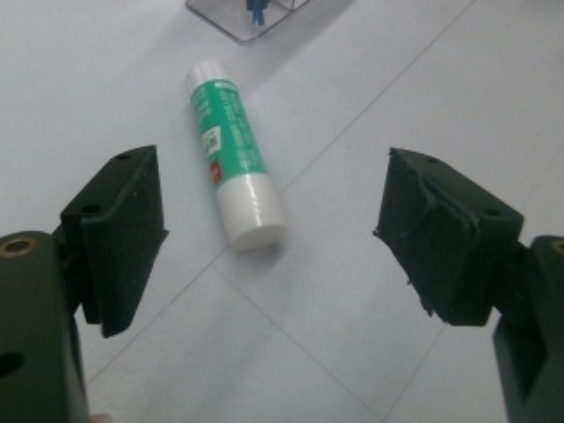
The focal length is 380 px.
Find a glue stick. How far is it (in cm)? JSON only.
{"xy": [252, 217], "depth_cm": 15.5}
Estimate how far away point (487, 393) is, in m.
0.149
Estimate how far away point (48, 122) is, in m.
0.203
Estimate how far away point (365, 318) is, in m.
0.161
